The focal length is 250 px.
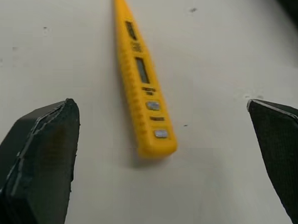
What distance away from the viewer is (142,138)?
0.104 meters

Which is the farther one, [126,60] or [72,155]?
[126,60]

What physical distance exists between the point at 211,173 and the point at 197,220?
0.021 metres

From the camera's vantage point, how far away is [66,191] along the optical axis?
0.256ft

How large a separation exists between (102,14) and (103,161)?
3.29 inches

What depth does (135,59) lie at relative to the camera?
0.403 feet

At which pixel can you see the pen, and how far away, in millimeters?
[141, 75], 118 millimeters

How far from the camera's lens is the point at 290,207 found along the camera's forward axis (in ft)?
0.245

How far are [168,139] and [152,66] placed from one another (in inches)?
1.62

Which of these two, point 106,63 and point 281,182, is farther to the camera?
point 106,63

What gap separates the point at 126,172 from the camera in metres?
0.105

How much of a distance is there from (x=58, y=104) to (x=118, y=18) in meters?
0.071

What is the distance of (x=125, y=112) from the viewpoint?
0.384 ft

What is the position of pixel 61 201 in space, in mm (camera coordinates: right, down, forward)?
(-26, 26, 74)

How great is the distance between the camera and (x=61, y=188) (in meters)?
0.074

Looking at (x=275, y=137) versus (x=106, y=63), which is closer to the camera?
(x=275, y=137)

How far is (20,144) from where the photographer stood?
0.202 feet

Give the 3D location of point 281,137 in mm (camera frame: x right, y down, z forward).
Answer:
(42, 8, 77)
